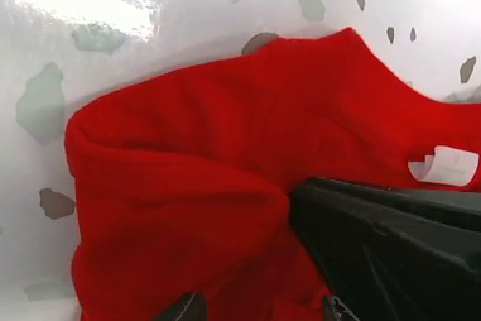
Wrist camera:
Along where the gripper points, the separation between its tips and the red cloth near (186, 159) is 2.7 centimetres.
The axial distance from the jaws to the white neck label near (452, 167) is 7.5 centimetres.
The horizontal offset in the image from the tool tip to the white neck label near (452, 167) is 7.8 centimetres right.
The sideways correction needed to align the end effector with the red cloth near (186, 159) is 2.1 centimetres left.
